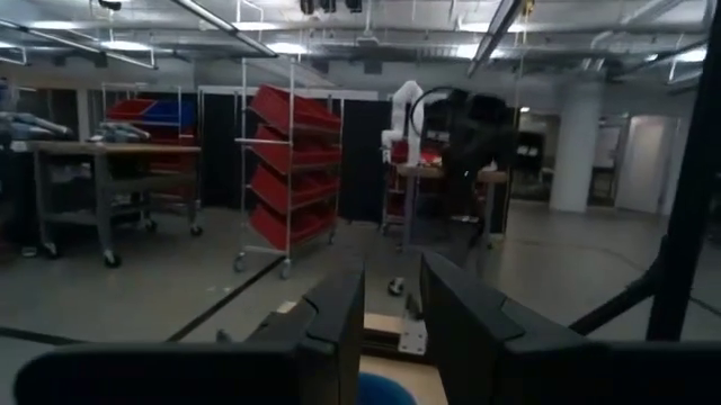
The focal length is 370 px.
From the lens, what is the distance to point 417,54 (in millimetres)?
5052

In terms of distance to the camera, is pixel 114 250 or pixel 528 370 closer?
pixel 528 370

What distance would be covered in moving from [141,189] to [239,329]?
2017 mm

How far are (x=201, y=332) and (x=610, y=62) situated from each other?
6094 millimetres

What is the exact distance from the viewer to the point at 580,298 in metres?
2.944

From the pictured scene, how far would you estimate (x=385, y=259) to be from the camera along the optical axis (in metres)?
3.588

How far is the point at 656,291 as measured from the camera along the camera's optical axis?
618 millimetres

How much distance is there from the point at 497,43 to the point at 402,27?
1.165 m

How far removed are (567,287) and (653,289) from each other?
114.44 inches

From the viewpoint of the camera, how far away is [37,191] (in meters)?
3.037

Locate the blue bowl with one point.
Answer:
(377, 389)

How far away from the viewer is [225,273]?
303.8cm

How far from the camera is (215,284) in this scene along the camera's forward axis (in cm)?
281.9

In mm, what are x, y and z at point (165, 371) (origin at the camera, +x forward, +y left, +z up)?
(35, 19, -16)

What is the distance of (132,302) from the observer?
2.434 metres

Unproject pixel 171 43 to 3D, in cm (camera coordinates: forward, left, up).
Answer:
(527.0, 279.5, 238.0)
